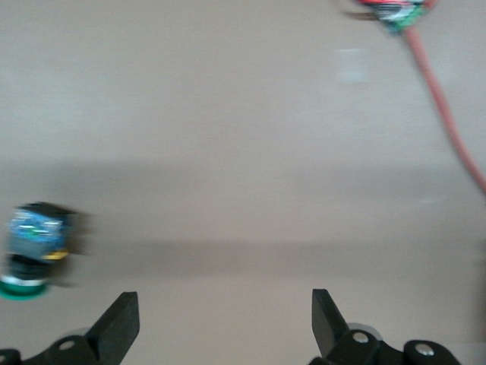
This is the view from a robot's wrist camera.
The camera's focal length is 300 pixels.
* **end-effector offset to the green-capped button seen at (36,246):** Left by 165 mm, then up by 4 mm, then forward by 81 mm
